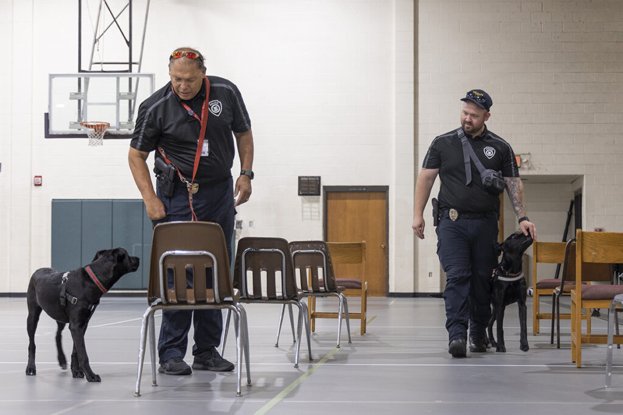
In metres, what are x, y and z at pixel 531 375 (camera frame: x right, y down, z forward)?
(1.17, 0.90, 7.41)

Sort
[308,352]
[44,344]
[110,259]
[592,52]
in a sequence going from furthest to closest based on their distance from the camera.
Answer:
[592,52], [44,344], [308,352], [110,259]

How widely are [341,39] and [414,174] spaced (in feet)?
9.46

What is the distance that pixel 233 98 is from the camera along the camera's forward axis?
7848 millimetres

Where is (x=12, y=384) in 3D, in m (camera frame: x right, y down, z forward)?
(-1.47, 0.87, 6.84)

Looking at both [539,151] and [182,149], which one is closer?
[182,149]

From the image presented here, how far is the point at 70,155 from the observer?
26094mm

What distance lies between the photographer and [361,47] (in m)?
26.0

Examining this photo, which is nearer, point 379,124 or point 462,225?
point 462,225

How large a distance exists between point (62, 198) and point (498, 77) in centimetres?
840

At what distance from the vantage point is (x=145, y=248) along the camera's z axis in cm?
2548

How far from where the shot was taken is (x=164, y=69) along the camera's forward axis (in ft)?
86.3

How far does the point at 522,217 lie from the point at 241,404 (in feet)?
13.4

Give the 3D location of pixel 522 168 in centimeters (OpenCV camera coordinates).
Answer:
(384, -71, 2525)

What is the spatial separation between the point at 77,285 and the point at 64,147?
19.7 meters

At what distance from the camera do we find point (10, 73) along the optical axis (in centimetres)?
2631

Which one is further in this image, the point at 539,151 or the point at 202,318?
the point at 539,151

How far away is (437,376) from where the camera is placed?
24.1 ft

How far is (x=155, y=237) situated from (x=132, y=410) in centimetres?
106

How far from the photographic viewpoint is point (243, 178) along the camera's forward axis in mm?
7859

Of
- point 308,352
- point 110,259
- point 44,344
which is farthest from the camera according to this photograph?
point 44,344

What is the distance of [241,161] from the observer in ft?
26.9

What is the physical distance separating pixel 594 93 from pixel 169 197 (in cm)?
1881
